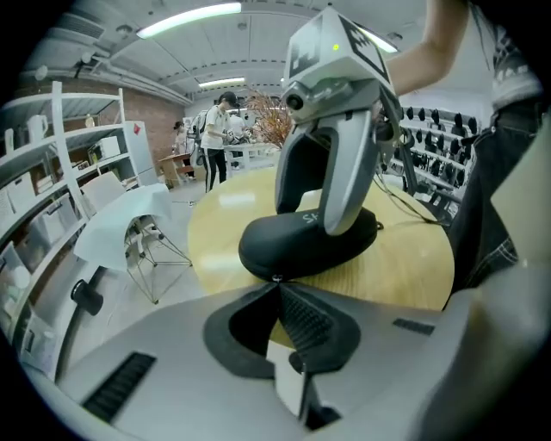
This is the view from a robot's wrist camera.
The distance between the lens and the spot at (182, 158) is 248 cm.
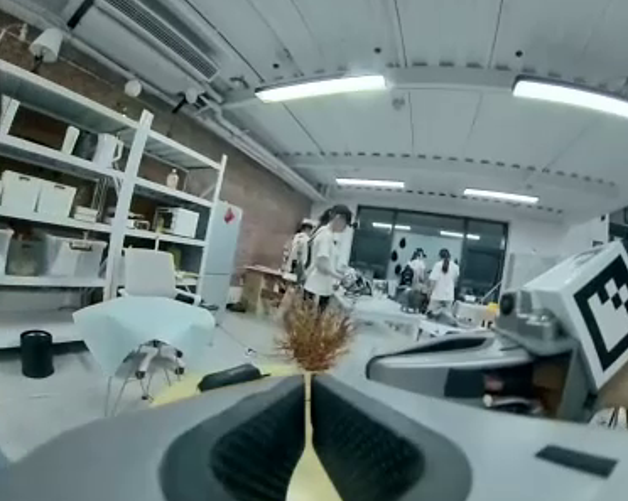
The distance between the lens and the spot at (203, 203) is 244 cm.
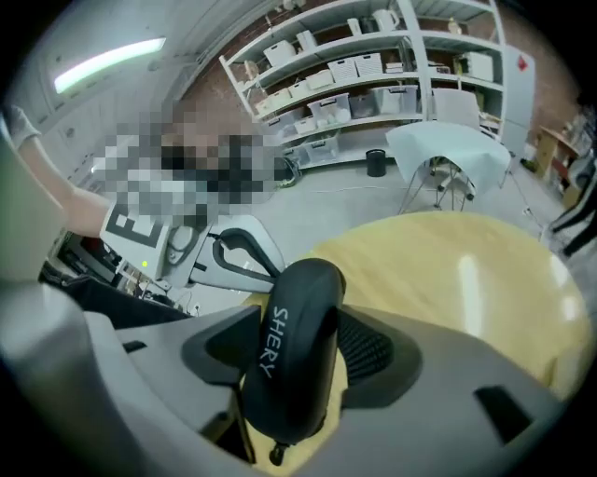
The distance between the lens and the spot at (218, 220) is 14 cm.
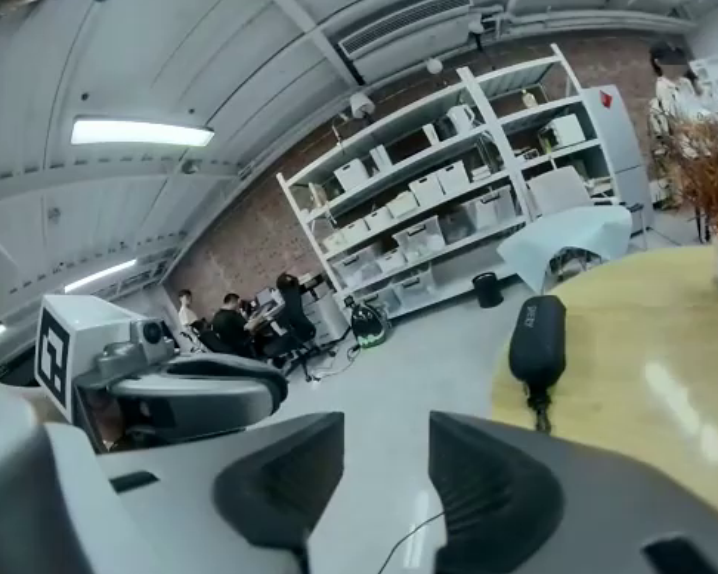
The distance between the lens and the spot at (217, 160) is 247 cm.
